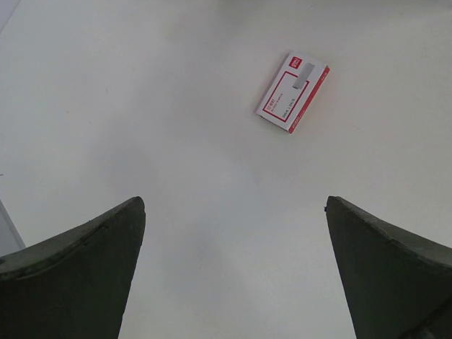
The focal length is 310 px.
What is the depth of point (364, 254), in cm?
10.7
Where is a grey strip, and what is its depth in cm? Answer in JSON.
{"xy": [308, 68], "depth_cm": 28.9}
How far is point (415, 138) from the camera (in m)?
0.25
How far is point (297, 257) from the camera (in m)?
0.28
